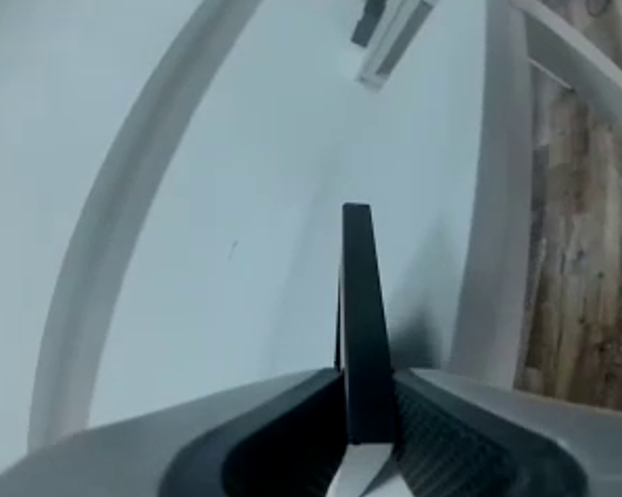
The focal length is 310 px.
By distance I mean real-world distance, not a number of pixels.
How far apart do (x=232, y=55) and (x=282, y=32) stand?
0.252m

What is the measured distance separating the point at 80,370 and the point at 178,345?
1.209ft

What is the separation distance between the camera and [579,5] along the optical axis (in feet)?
2.436

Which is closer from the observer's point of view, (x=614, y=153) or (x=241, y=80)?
(x=614, y=153)

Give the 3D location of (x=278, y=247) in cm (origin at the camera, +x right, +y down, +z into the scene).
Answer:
(-11.4, -0.3, 111.8)

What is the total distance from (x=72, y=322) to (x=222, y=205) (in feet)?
2.176

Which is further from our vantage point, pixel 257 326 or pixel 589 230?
pixel 257 326

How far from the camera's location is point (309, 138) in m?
1.173

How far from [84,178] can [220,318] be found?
2.051 ft

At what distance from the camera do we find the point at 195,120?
3.618 feet

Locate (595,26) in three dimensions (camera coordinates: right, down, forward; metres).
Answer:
(1.001, -0.787, 0.680)

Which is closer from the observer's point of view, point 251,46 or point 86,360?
point 86,360

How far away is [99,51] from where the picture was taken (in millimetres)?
924

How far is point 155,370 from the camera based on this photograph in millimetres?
1010

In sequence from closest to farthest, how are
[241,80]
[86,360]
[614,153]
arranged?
1. [614,153]
2. [86,360]
3. [241,80]

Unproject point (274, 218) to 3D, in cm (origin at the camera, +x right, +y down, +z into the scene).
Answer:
(-13.1, -10.7, 112.5)

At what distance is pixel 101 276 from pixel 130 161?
0.408 m

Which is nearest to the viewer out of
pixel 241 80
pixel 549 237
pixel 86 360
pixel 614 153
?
pixel 614 153

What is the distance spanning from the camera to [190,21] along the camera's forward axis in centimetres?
100.5

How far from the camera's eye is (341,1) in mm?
1261

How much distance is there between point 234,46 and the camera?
1.149m

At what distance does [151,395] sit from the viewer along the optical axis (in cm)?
99.9

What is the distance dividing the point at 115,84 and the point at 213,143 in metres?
0.402
